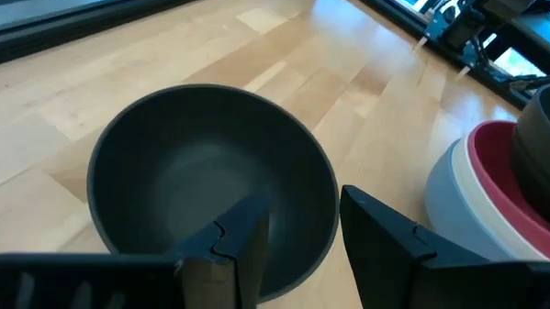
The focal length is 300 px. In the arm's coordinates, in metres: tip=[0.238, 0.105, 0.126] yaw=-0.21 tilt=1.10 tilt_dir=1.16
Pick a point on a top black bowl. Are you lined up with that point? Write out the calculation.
Top black bowl: at (540, 159)
Going straight down, the gripper lands at: (219, 296)
Error right in the picture ~ 0.194 m
Error up in the picture ~ 0.077 m
Picture right, in the arm's axes = (cos(yaw), sin(yaw)) = (cos(-0.21), sin(-0.21)) = (0.978, -0.208)
Picture up, in the arm's axes = (-sin(yaw), cos(yaw)) = (0.208, 0.978)
Move = error right * picture right + error up * picture up = 0.194 * (0.978, -0.208) + 0.077 * (0.208, 0.978) = (0.206, 0.035) m
New position = tip + move = (0.238, 0.105) + (0.206, 0.035) = (0.444, 0.140) m
Length of the move = sqrt(0.206**2 + 0.035**2) = 0.209 m
Lined up (within 0.02 m)? 0.209 >= 0.02, so no
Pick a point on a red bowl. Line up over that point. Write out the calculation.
Red bowl: at (491, 135)
Going straight down, the gripper lands at: (219, 296)
Error right in the picture ~ 0.238 m
Error up in the picture ~ 0.150 m
Picture right, in the arm's axes = (cos(yaw), sin(yaw)) = (cos(-0.21), sin(-0.21)) = (0.978, -0.208)
Picture up, in the arm's axes = (-sin(yaw), cos(yaw)) = (0.208, 0.978)
Move = error right * picture right + error up * picture up = 0.238 * (0.978, -0.208) + 0.150 * (0.208, 0.978) = (0.264, 0.097) m
New position = tip + move = (0.238, 0.105) + (0.264, 0.097) = (0.502, 0.202) m
Length of the move = sqrt(0.264**2 + 0.097**2) = 0.281 m
Lined up before moving (within 0.02 m)? 0.281 >= 0.02, so no
